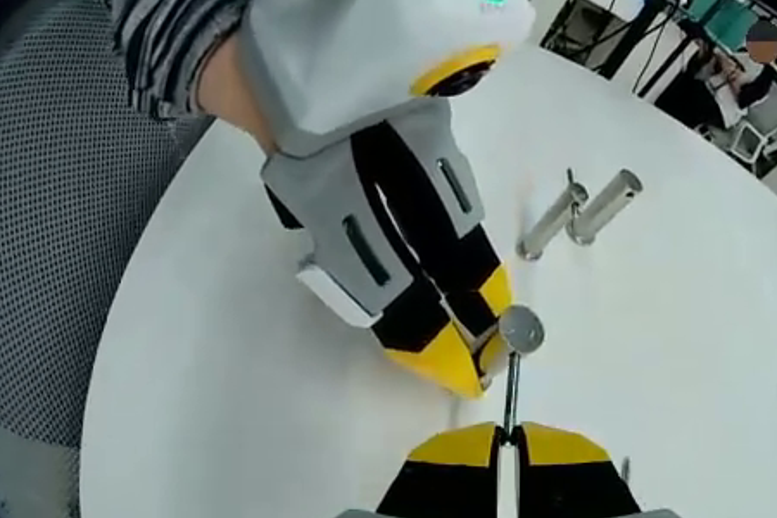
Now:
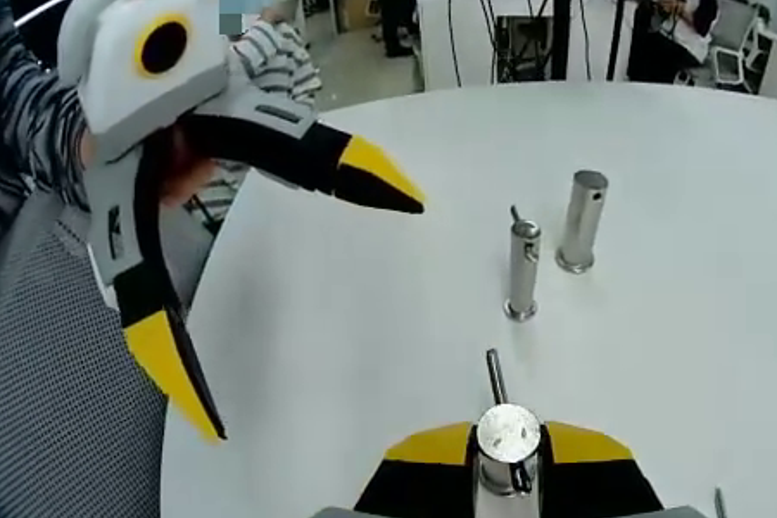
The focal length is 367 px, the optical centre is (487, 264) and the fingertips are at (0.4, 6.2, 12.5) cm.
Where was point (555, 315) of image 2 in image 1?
[552, 268]
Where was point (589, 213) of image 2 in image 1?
[615, 204]
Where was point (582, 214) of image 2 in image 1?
[609, 202]
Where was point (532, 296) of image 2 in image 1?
[545, 245]
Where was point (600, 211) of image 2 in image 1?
[623, 207]
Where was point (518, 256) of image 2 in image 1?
[560, 209]
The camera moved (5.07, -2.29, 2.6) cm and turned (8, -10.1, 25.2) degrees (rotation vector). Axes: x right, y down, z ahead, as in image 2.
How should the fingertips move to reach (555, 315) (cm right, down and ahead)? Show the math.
In image 1: (552, 268)
Lens distortion: small
With the camera's turn undone = (552, 268) rotated by (-8, 10.1, -25.2) degrees = (627, 275)
Parallax in x = 627 − 555 = 72 px
Pixels from centre = 627 − 487 = 140 px
Depth = (focal length × move right − pixels from centre × move ahead) / parallax = (367 × 5.07 − 140 × 2.6) / 72 = (1860.69 − 364) / 72 = 1496.69 / 72 = 20.8 cm
Right of the camera = (x − centre x) × depth / focal length = (555 − 487) × 20.8 / 367 = 3.9 cm
Down from the camera = (y − centre y) × depth / focal length = (315 − 264) × 20.8 / 367 = 2.9 cm
Offset = (right, down, depth) − fingertips = (3.9, 2.9, 20.8) − (0.4, 6.2, 12.5) = (3.5, -3.3, 8.3) cm
Would the fingertips close on that exact spot? no
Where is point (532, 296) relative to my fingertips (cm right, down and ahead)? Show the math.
In image 1: (545, 245)
Lens distortion: small
With the camera's turn undone = (545, 245) rotated by (-8, 10.1, -25.2) degrees = (609, 257)
Parallax in x = 609 − 532 = 77 px
Pixels from centre = 609 − 487 = 122 px
Depth = (focal length × move right − pixels from centre × move ahead) / parallax = (367 × 5.07 − 122 × 2.6) / 77 = (1860.69 − 317.2) / 77 = 1543.49 / 77 = 20.0 cm
Right of the camera = (x − centre x) × depth / focal length = (532 − 487) × 20.0 / 367 = 2.5 cm
Down from the camera = (y − centre y) × depth / focal length = (296 − 264) × 20.0 / 367 = 1.7 cm
Offset = (right, down, depth) − fingertips = (2.5, 1.7, 20.0) − (0.4, 6.2, 12.5) = (2.1, -4.5, 7.5) cm
Would the fingertips close on that exact spot? no
